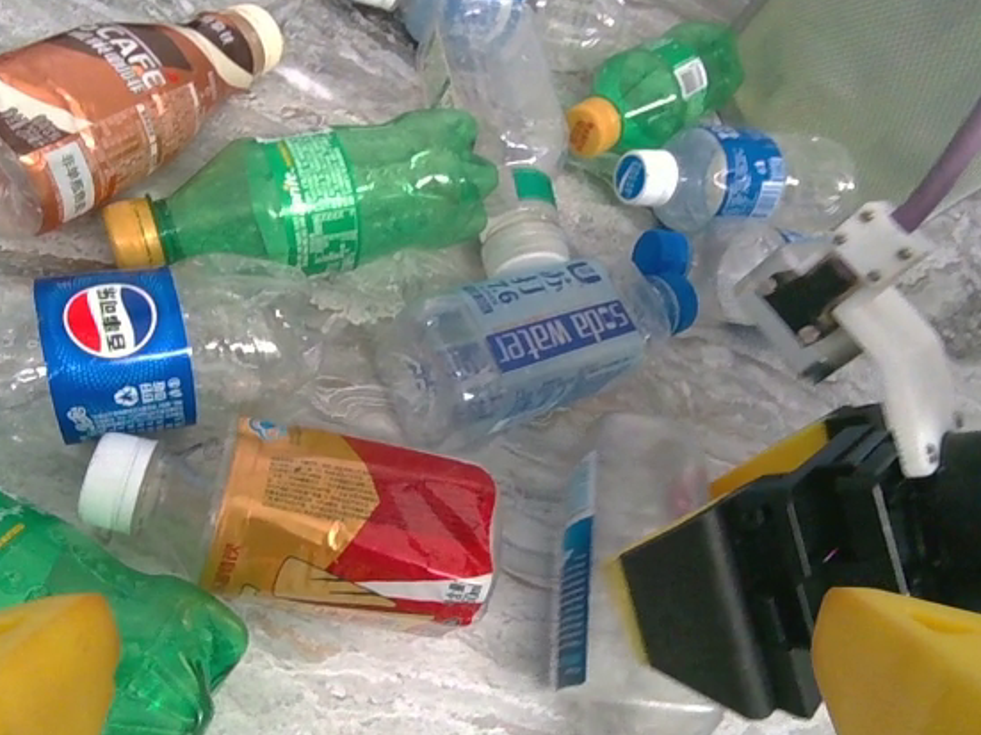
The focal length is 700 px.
Query: Is the strip of image to the left of the white-capped blue-labelled bottle near [718, 173] wider than the strip to its right?
A. no
B. yes
Result: B.
Query: Seen from the camera, does reaching the small green bottle near [349, 194] from its right put the hand between the white-capped blue-labelled bottle near [718, 173] and the small green bottle near [349, 194]?
A. yes
B. no
Result: A.
Query: If the arm carries something sideways from the Pepsi bottle near [25, 363] to the small green bottle near [349, 194], which direction does it move across the picture, left or right?
A. right
B. left
Result: A.
Query: If the Pepsi bottle near [25, 363] must end up exactly halfway across the photo, which way does it travel, right or left?
A. right
B. left
Result: A.
Query: Treating the picture as a map oriented with south at the top, which is further south: the white-capped blue-labelled bottle near [718, 173] or the Pepsi bottle near [25, 363]?
A. the white-capped blue-labelled bottle
B. the Pepsi bottle
Result: A.
Query: Which of the Pepsi bottle near [25, 363] or the small green bottle near [349, 194] sits with a smaller gap to the image's lower border?
A. the small green bottle
B. the Pepsi bottle
Result: B.
